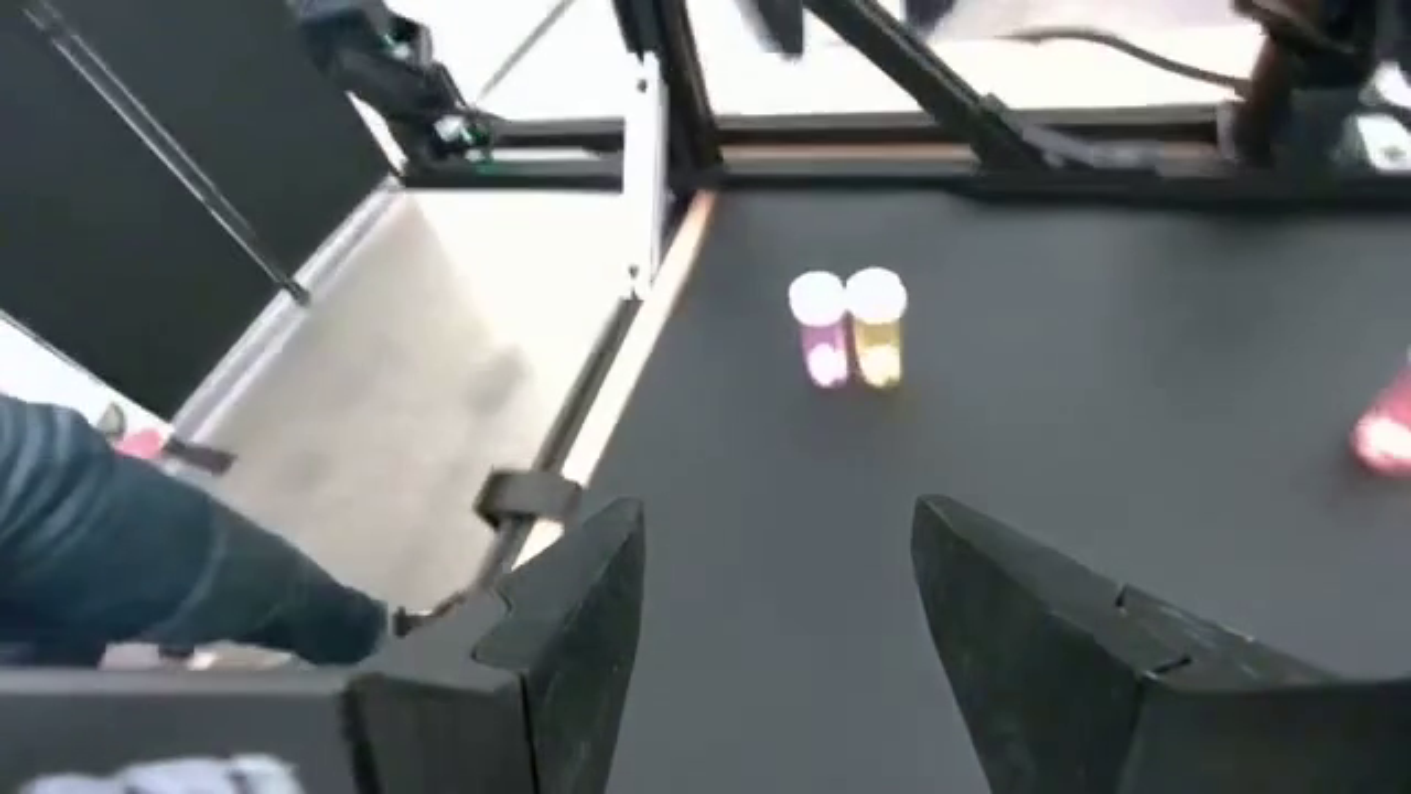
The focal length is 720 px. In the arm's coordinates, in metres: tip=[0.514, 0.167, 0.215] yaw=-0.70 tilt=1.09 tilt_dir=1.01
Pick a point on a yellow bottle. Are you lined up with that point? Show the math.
Yellow bottle: pixel (880, 345)
Going straight down, the gripper lands: below the image
Gap right in the image ≈ 0.034 m
Gap up in the image ≈ 0.201 m
Image right, in the arm's axes = (cos(yaw), sin(yaw)) = (cos(-0.70), sin(-0.70)) = (0.765, -0.644)
Image up, in the arm's axes = (-sin(yaw), cos(yaw)) = (0.644, 0.765)
Move = gap right × image right + gap up × image up = 0.034 × (0.765, -0.644) + 0.201 × (0.644, 0.765) = (0.155, 0.132) m
Target = tip + move = (0.514, 0.167) + (0.155, 0.132) = (0.669, 0.299) m
Length of the move = √(0.155² + 0.132²) = 0.204 m
Lined up (within 0.02 m)? 0.204 ≥ 0.02, so no
